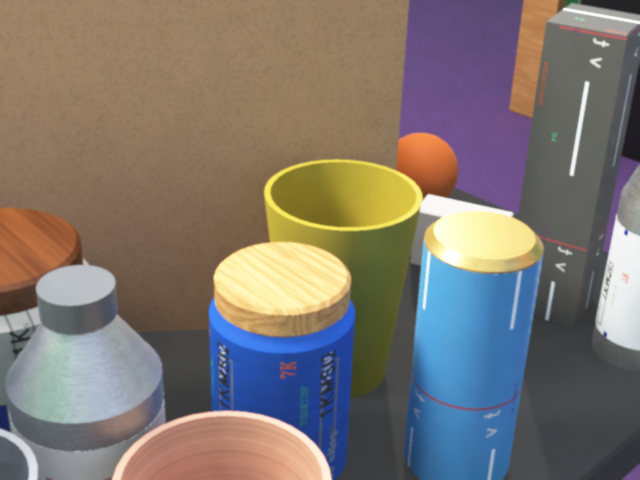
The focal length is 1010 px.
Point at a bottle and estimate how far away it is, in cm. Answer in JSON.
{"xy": [83, 379], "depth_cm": 38.4}
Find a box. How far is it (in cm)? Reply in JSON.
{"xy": [577, 150], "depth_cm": 57.5}
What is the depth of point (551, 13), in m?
3.209
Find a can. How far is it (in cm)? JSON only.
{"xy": [470, 345], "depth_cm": 44.7}
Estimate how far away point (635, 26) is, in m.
0.547
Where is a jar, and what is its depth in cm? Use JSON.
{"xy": [285, 341], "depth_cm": 43.9}
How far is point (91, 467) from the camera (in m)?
0.394
